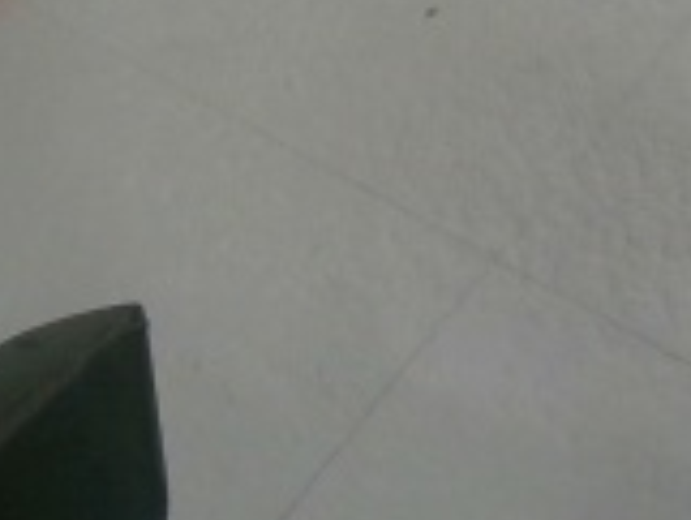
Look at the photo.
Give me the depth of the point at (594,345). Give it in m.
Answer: 0.154 m
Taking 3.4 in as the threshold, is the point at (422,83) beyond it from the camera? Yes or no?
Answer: yes
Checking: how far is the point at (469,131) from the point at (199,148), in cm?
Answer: 5.7 cm
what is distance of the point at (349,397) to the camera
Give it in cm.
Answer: 16.3 cm
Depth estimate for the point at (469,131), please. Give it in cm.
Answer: 18.6 cm
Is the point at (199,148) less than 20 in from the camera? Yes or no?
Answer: yes
